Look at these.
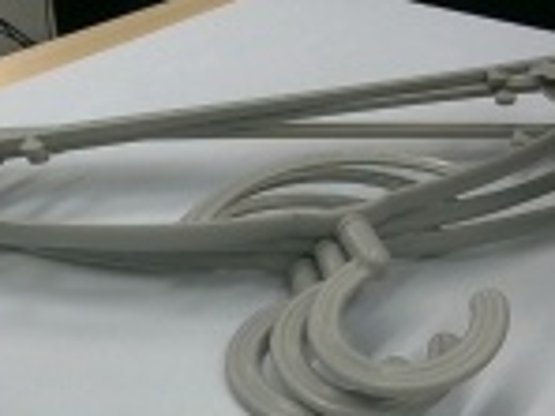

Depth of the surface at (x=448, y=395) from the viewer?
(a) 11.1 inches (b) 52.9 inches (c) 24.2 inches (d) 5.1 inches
(a) 11.1 inches
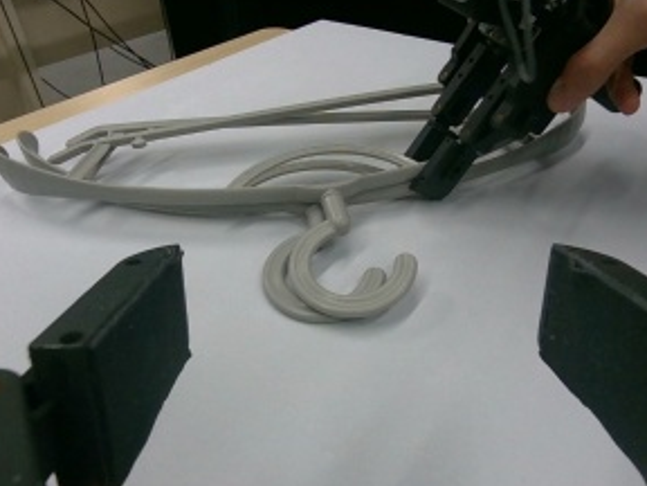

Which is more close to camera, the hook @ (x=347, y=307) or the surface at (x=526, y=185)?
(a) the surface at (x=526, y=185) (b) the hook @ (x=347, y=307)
(b) the hook @ (x=347, y=307)
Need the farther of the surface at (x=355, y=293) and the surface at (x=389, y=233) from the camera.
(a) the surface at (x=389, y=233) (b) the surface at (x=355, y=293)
(a) the surface at (x=389, y=233)
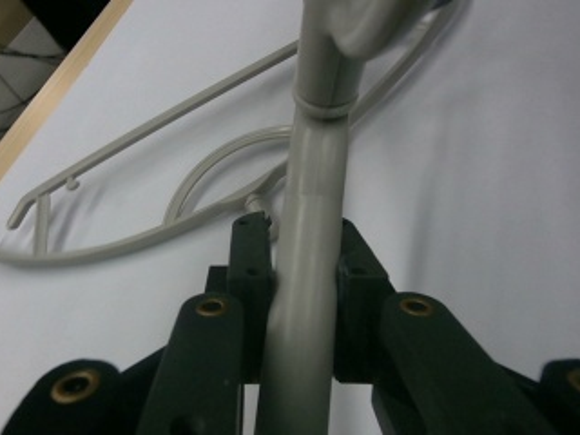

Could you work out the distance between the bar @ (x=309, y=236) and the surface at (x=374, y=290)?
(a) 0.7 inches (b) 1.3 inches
(a) 0.7 inches
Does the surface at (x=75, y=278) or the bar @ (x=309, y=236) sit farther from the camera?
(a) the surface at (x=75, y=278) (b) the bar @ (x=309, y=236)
(a) the surface at (x=75, y=278)
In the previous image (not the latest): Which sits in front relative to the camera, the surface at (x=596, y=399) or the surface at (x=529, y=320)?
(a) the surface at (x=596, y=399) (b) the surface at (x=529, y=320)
(a) the surface at (x=596, y=399)
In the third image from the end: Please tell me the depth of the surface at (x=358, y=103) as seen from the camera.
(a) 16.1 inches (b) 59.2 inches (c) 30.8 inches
(a) 16.1 inches
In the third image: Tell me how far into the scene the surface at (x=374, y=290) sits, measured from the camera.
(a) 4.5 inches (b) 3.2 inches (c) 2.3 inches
(b) 3.2 inches
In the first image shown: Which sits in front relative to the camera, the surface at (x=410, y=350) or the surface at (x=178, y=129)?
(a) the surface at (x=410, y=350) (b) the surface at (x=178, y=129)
(a) the surface at (x=410, y=350)
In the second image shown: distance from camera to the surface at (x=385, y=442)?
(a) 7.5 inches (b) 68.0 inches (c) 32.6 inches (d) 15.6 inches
(a) 7.5 inches
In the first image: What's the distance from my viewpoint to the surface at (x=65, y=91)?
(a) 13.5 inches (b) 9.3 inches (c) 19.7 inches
(c) 19.7 inches
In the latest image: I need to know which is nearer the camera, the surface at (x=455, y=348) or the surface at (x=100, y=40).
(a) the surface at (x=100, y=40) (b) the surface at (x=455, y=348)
(b) the surface at (x=455, y=348)
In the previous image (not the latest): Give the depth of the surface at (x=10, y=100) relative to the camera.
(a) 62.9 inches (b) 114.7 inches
(a) 62.9 inches
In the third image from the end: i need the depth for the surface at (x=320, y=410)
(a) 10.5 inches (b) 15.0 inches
(a) 10.5 inches
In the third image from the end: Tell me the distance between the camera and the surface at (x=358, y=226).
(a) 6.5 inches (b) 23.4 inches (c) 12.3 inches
(c) 12.3 inches
